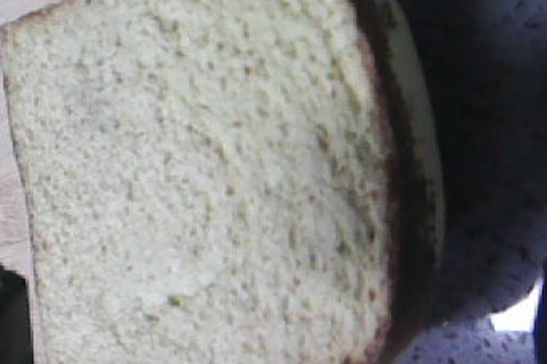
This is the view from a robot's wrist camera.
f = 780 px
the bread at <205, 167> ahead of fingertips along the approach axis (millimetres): 67
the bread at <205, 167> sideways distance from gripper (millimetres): left: 17
